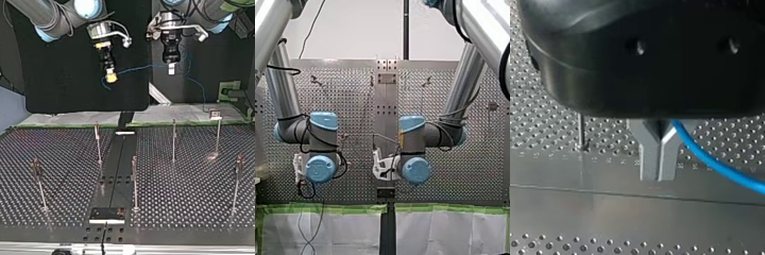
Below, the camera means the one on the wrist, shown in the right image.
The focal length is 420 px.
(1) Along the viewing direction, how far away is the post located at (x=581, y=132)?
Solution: Roughly 57.1 centimetres.
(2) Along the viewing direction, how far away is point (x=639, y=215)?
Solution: Roughly 52.1 centimetres.
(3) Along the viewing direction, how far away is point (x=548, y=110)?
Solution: Roughly 63.6 centimetres.
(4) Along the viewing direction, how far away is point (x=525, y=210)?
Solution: Roughly 51.4 centimetres.
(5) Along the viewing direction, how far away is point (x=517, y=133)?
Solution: Roughly 59.9 centimetres.
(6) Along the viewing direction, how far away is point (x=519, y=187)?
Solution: Roughly 53.7 centimetres.
